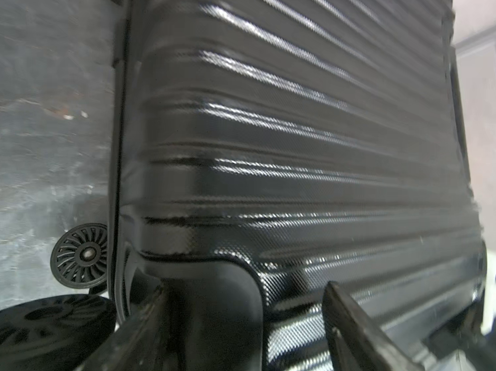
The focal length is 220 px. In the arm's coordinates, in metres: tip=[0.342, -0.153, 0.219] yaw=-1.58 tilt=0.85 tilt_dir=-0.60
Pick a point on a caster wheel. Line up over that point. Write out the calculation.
Caster wheel: at (79, 253)
Where the gripper would land: (248, 301)
Gap right in the image: about -0.074 m
Gap up in the image: about 0.003 m
Image right, in the arm's axes = (cos(yaw), sin(yaw)) = (cos(-1.58), sin(-1.58)) = (-0.009, -1.000)
Image up, in the arm's axes = (-sin(yaw), cos(yaw)) = (1.000, -0.009)
Move = gap right * image right + gap up * image up = -0.074 * (-0.009, -1.000) + 0.003 * (1.000, -0.009) = (0.004, 0.074) m
New position = tip + move = (0.342, -0.153) + (0.004, 0.074) = (0.346, -0.079) m
Distance to move = sqrt(0.004^2 + 0.074^2) = 0.074 m
Lined up to begin with (within 0.02 m)? 0.074 >= 0.02, so no
